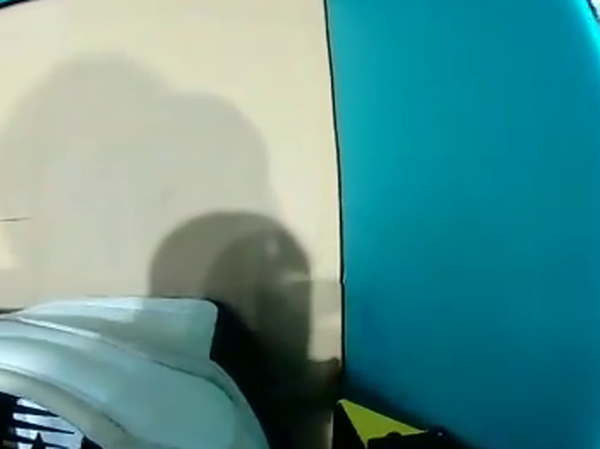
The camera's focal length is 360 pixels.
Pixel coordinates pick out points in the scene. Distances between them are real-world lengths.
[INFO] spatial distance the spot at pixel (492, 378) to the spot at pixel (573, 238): 0.039 metres
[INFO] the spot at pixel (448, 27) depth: 0.086 metres
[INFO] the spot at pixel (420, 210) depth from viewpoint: 0.106 metres
